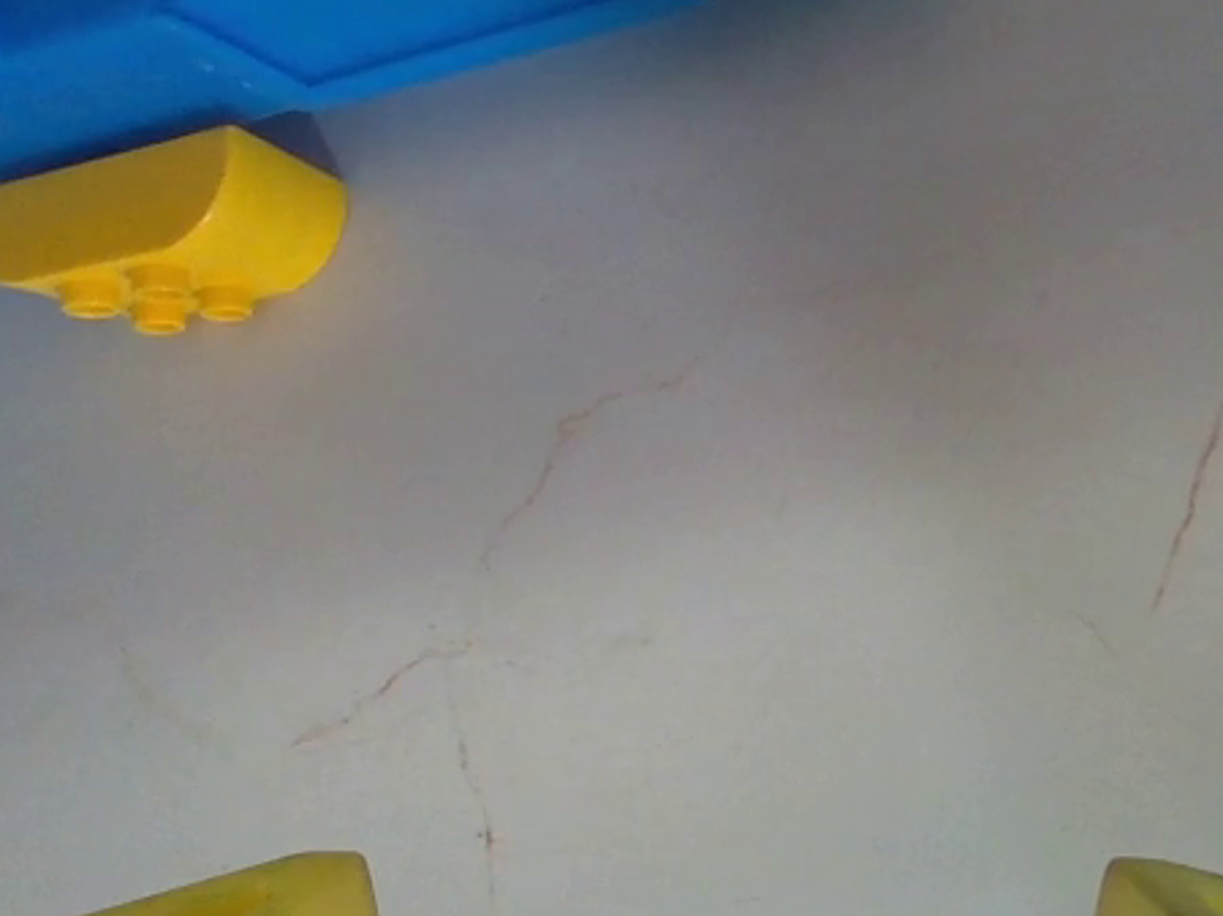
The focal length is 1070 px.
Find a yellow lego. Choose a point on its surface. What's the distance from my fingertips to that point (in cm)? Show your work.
Where the fingertips would meet: pixel (738, 909), depth ≈ 9.4 cm
Yellow lego: pixel (213, 221), depth ≈ 17.9 cm
Ahead = object depth - fingertip depth = 17.9 - 9.4 = 8.5 cm
Right of the fingertips ≈ -8.7 cm
Down from the fingertips ≈ -8.5 cm
Distance = √(ahead² + right² + down²) = √(8.5² + (-8.7)² + (-8.5)²) = 14.8 cm
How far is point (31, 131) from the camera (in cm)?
17.2
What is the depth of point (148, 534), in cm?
21.7
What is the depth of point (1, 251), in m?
0.19
